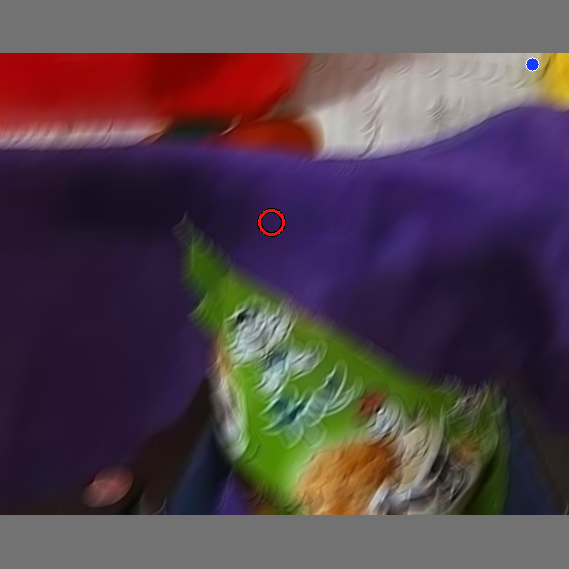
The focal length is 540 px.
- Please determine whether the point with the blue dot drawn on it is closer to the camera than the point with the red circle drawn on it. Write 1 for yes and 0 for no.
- 0
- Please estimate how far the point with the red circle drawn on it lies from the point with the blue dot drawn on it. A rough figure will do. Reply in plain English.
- Roughly 144 mm in a straight line.
